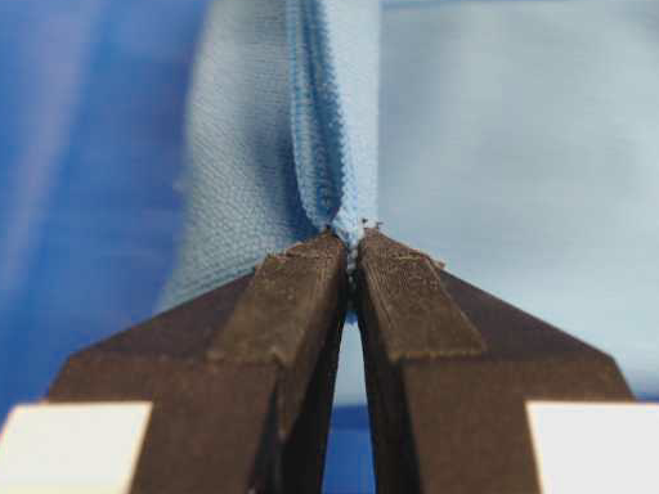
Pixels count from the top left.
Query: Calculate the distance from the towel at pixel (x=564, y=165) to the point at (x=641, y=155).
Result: 24 mm
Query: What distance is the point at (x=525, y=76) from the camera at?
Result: 257 mm
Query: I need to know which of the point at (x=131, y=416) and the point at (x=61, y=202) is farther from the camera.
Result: The point at (x=61, y=202)
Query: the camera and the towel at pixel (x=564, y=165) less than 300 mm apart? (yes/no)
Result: Yes
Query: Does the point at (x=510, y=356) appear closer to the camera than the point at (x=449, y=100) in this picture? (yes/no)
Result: Yes
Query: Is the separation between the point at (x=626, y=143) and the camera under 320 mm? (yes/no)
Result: Yes
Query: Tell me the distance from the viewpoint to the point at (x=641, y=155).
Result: 244 mm
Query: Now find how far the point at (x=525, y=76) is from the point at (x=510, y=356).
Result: 180 mm
